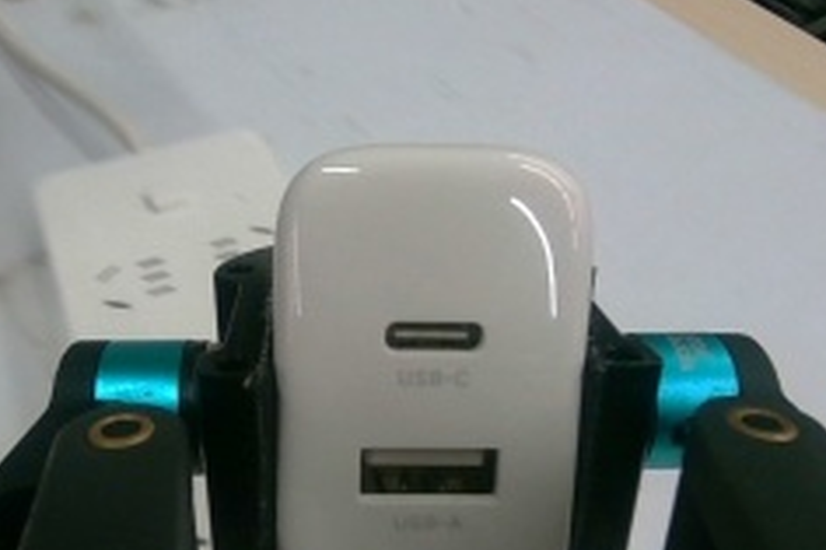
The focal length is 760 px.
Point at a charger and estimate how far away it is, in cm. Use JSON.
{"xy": [432, 404], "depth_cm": 8.7}
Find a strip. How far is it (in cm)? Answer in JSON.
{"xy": [155, 229], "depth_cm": 26.1}
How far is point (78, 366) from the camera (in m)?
0.092
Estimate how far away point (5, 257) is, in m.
0.290
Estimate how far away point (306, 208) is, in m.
0.085
